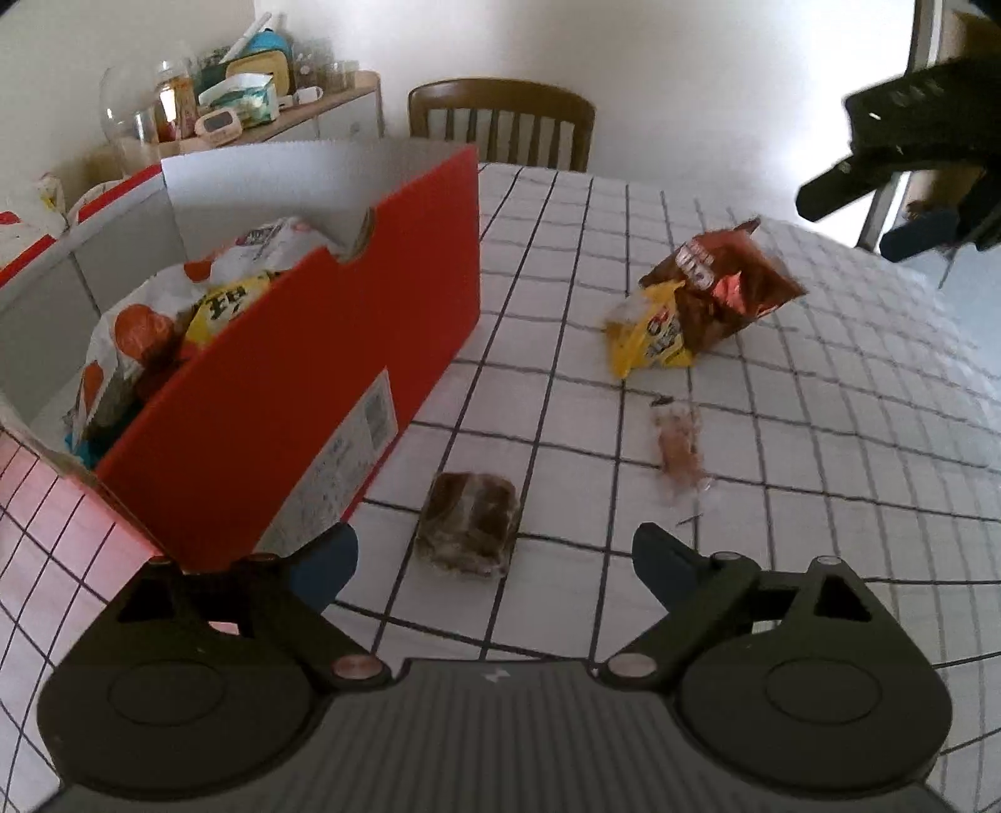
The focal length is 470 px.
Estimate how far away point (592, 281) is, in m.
0.300
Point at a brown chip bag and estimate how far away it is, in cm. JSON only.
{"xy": [726, 288], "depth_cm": 23.3}
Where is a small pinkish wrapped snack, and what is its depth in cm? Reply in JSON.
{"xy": [679, 444], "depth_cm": 20.1}
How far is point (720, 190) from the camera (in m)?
0.936
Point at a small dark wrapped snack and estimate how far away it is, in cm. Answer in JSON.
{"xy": [468, 524], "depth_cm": 15.5}
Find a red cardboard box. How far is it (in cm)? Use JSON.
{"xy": [301, 388], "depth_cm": 13.1}
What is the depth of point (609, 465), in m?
0.201
